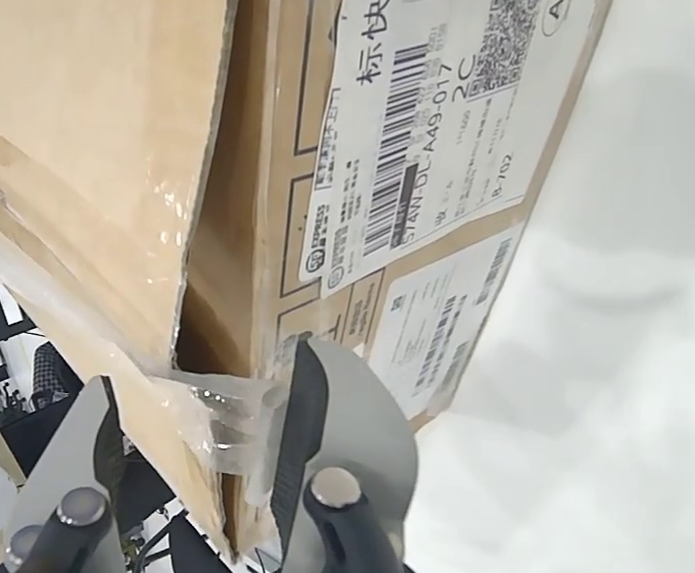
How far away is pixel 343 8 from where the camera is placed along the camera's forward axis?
0.357 ft

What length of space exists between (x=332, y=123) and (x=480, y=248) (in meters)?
0.121

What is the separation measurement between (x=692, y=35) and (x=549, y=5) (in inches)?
2.28

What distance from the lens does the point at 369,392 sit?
10.4 centimetres

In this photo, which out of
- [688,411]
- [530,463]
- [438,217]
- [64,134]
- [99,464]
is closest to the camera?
[99,464]

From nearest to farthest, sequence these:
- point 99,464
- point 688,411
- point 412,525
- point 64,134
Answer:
point 99,464 < point 64,134 < point 688,411 < point 412,525

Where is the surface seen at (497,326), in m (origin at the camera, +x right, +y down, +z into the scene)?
(0.075, 0.023, 0.278)

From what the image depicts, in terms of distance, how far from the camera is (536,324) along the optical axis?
0.263 meters

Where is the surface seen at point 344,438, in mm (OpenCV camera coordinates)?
(-1, 29, 93)

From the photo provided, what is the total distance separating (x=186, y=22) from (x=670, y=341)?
218mm

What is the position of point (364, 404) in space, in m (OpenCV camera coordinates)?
(0.003, 0.025, 0.101)

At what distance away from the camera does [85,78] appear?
13.3 centimetres

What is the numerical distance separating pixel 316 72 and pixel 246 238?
1.57 inches

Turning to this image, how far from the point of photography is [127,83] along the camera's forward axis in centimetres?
12.2

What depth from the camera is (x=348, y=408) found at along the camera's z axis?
99 millimetres

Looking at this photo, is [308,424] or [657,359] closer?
[308,424]

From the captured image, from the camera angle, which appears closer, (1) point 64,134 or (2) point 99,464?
(2) point 99,464

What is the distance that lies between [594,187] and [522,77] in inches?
2.81

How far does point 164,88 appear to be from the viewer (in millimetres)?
113

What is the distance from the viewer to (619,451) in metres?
0.253

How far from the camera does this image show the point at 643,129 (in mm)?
212

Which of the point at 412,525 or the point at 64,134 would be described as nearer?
the point at 64,134

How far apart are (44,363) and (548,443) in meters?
1.591
